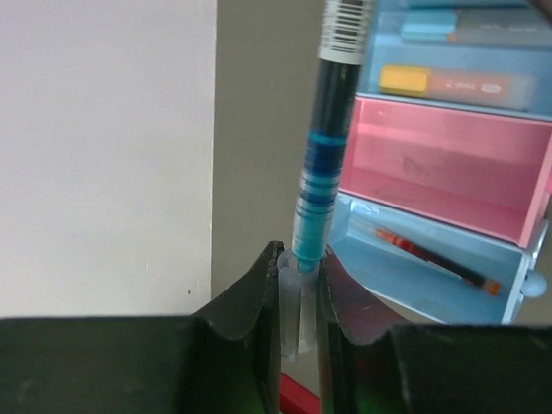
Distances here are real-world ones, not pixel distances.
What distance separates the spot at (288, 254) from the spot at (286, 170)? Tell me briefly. Around 32.3 centimeters.
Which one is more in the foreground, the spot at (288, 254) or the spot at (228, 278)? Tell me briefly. The spot at (288, 254) is the nearer one.
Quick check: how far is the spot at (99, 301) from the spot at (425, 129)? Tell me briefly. approx 39.2 centimeters
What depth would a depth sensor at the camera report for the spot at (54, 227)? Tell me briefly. Roughly 39.1 centimeters from the viewpoint.
